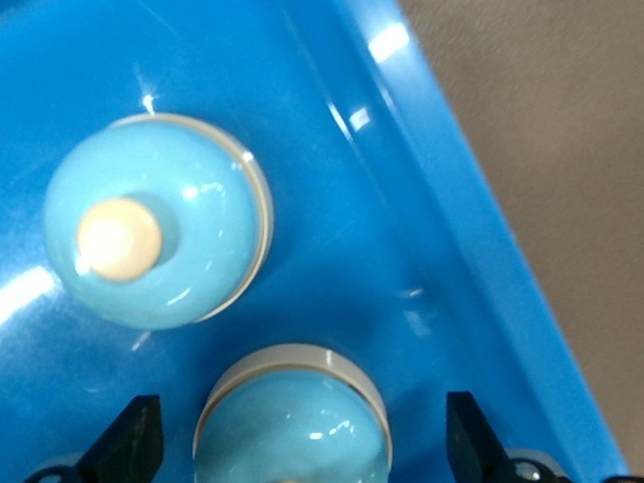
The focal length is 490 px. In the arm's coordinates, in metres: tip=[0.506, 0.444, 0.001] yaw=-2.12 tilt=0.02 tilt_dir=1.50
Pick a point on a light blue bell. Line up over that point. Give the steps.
Light blue bell: at (290, 449)
Spot straight below the gripper: (303, 402)
Gap right in the picture ≈ -0.001 m
Gap up in the picture ≈ 0.004 m
Picture right, in the arm's axes = (cos(yaw), sin(yaw)) = (cos(-2.12), sin(-2.12)) = (-0.522, -0.853)
Picture up, in the arm's axes = (-sin(yaw), cos(yaw)) = (0.853, -0.522)
Move = gap right * picture right + gap up * picture up = -0.001 * (-0.522, -0.853) + 0.004 * (0.853, -0.522) = (0.004, -0.001) m
New position = tip + move = (0.506, 0.444) + (0.004, -0.001) = (0.510, 0.443) m
Distance to move = sqrt(0.004^2 + (-0.001)^2) = 0.004 m
Lined up to begin with (within 0.02 m)? 0.004 < 0.02, so yes
